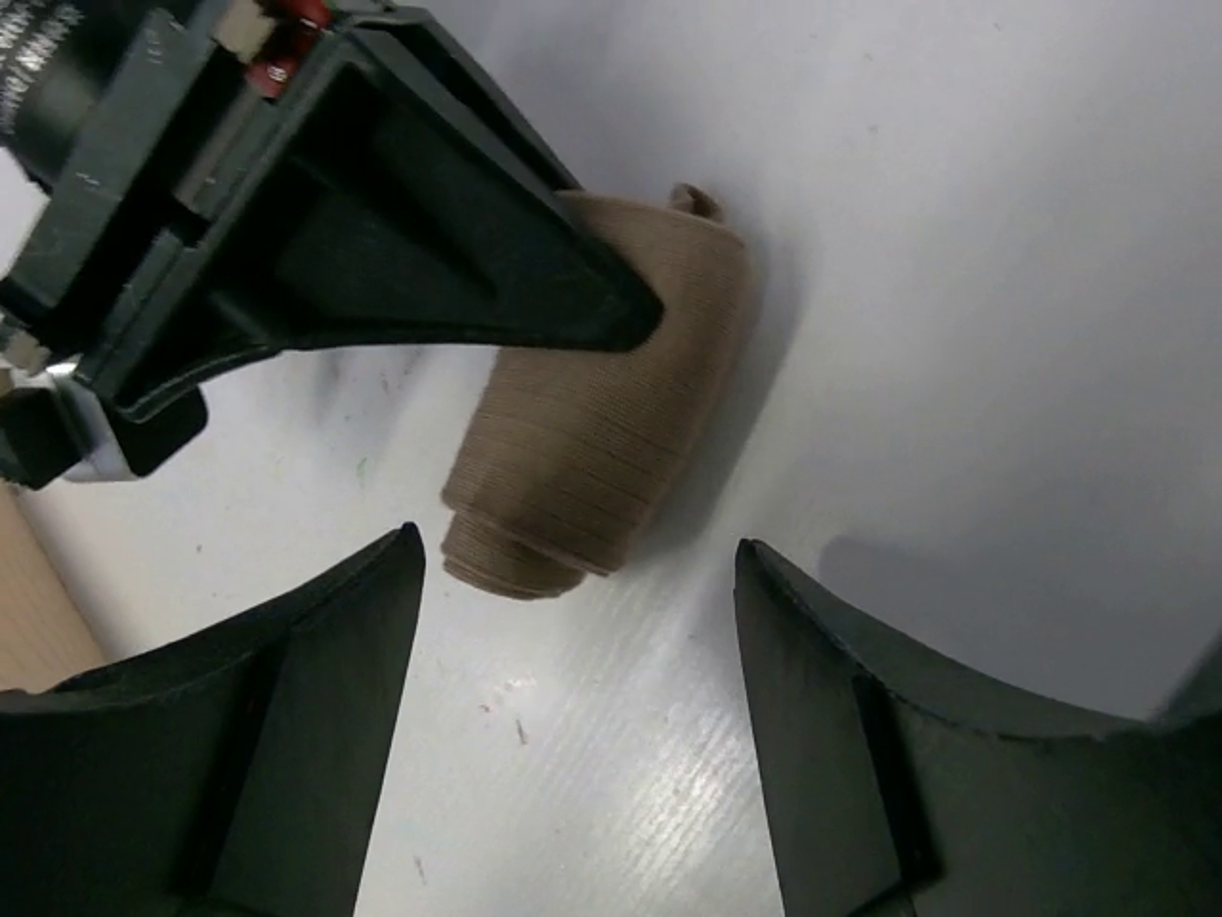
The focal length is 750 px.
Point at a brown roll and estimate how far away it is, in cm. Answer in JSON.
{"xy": [579, 440], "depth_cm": 16.8}
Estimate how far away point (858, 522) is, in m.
0.171
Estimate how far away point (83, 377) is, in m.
0.159
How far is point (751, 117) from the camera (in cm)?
19.7
